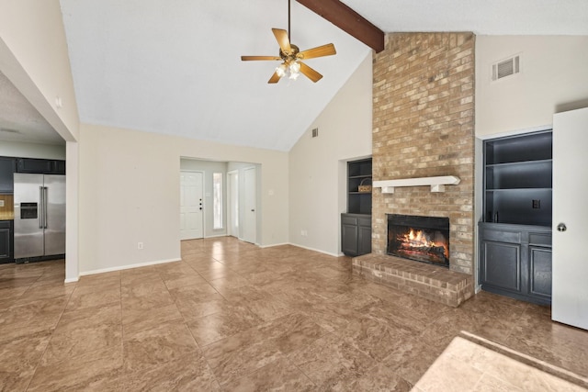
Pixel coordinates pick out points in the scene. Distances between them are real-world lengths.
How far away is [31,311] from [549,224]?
20.8 feet

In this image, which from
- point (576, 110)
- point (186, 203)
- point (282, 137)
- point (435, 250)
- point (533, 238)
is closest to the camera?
point (576, 110)

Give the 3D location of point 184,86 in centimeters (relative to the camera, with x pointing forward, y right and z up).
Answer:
(417, -184, 184)

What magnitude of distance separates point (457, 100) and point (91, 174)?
233 inches

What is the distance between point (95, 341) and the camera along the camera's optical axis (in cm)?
228

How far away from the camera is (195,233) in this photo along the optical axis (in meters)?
7.61

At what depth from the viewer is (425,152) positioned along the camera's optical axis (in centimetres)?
375

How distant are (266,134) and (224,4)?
9.47 ft

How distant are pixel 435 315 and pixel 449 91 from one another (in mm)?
2946

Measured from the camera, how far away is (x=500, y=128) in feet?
10.3

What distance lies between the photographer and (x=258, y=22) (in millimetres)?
3541

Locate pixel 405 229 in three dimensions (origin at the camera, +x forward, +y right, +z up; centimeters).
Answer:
(409, 184, -56)

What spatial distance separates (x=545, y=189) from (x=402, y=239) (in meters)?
1.86

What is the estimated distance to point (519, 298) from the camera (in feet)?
10.1

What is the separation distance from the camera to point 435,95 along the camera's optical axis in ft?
11.9

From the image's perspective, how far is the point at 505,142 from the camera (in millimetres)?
3516

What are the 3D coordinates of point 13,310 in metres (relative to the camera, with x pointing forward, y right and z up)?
(2.89, -3.27, -1.34)

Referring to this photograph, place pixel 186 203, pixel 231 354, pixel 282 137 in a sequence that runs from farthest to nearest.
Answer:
pixel 186 203 → pixel 282 137 → pixel 231 354

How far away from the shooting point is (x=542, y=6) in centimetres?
235

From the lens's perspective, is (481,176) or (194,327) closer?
(194,327)

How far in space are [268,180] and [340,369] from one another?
4.95m

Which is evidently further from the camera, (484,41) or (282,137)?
(282,137)

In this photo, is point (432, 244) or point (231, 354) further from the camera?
point (432, 244)
